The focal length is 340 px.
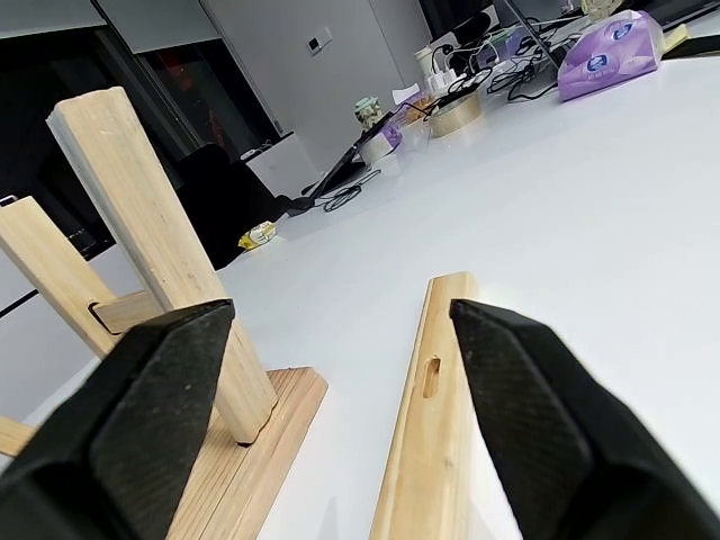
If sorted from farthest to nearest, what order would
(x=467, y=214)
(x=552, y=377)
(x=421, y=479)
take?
(x=467, y=214) > (x=421, y=479) > (x=552, y=377)

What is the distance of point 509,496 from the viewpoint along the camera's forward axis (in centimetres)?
7.3

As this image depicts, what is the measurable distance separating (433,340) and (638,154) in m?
0.269

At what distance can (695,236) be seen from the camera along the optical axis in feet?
0.676

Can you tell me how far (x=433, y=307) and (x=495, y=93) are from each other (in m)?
0.841

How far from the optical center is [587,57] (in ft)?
1.568

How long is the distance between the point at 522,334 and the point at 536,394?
13 mm

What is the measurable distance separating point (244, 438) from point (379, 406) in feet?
0.305

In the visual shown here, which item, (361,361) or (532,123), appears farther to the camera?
(532,123)

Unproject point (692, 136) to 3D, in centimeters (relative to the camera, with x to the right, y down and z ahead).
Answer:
(29.1, -13.0, 28.5)

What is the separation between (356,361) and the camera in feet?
0.944

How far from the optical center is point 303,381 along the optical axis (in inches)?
10.28

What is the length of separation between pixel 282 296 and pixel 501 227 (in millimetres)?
304

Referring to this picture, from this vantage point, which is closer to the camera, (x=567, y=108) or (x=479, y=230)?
(x=479, y=230)

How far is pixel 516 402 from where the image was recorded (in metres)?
0.069

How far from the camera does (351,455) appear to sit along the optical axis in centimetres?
21.5

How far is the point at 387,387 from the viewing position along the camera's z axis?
0.801 feet

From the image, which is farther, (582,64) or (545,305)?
(582,64)

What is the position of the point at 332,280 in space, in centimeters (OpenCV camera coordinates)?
(-2.3, -1.2, 45.0)

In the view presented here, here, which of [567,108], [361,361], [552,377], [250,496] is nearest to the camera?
[552,377]

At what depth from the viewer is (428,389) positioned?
207mm

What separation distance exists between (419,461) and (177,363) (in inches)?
5.32

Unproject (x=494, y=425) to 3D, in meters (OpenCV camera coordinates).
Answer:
(0.033, 0.031, 0.079)
